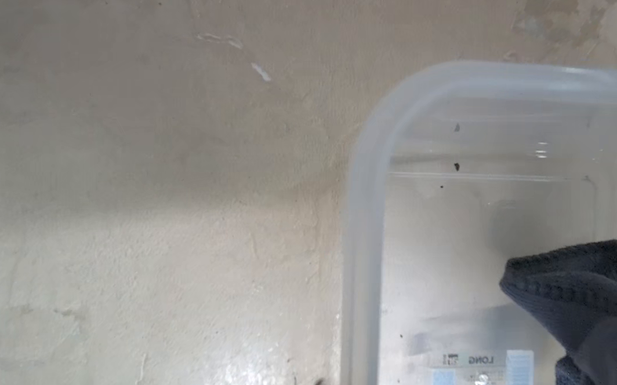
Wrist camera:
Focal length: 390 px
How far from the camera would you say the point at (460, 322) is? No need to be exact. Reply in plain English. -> Roughly 17 cm from the viewpoint.
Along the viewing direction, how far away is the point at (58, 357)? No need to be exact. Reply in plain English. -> 17 cm from the camera.
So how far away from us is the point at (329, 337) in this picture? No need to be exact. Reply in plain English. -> The camera is 17 cm from the point at (329, 337).
